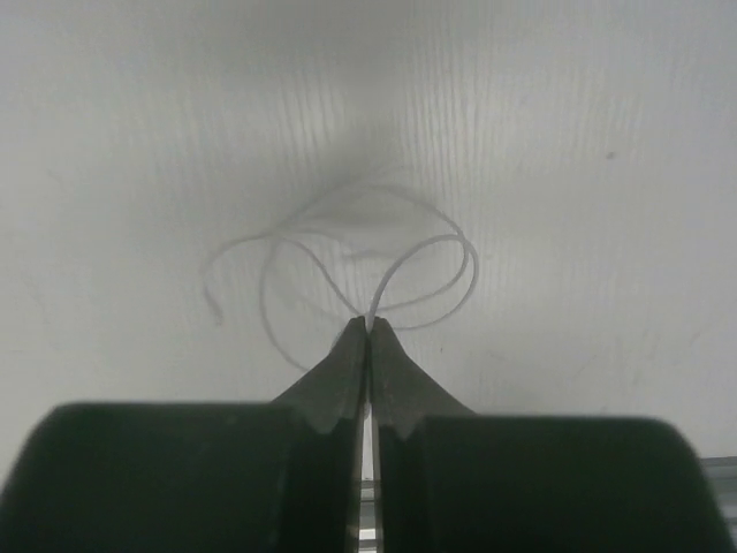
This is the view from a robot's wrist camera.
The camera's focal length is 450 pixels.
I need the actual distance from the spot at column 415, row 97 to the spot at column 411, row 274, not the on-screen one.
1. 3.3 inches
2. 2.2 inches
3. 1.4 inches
1
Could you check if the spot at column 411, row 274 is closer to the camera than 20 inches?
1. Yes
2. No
1
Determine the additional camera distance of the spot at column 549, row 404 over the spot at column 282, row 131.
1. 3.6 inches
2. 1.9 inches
2
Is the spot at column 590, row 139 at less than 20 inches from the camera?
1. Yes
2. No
1
